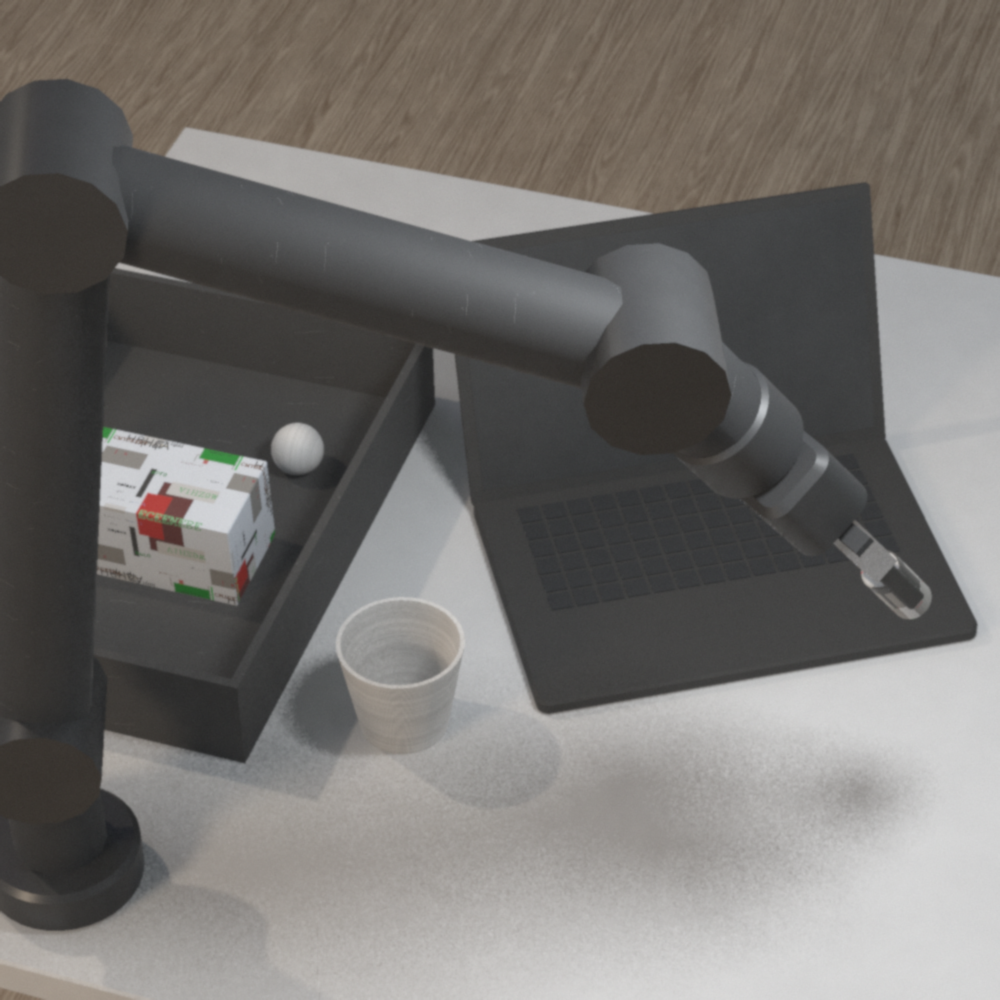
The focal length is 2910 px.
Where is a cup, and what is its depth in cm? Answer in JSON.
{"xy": [401, 658], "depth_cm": 204.2}
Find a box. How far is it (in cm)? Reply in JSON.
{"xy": [182, 516], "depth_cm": 208.3}
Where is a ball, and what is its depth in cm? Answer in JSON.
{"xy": [297, 449], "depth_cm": 219.9}
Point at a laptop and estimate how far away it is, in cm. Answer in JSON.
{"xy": [654, 538], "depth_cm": 215.6}
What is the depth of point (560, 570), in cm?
213.1
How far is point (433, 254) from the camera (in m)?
1.56
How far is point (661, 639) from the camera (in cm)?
207.8
